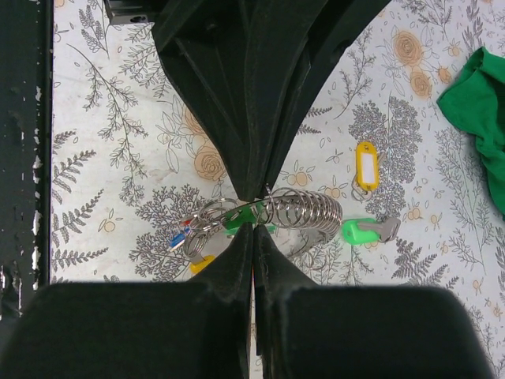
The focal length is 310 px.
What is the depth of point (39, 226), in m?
0.210
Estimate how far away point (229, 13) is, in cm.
10.0
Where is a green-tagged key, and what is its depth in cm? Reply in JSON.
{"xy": [355, 236], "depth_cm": 27.2}
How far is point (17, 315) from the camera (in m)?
0.201
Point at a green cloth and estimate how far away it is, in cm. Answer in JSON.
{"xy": [472, 104], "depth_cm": 33.3}
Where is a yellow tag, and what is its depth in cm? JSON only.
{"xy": [367, 166], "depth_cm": 29.2}
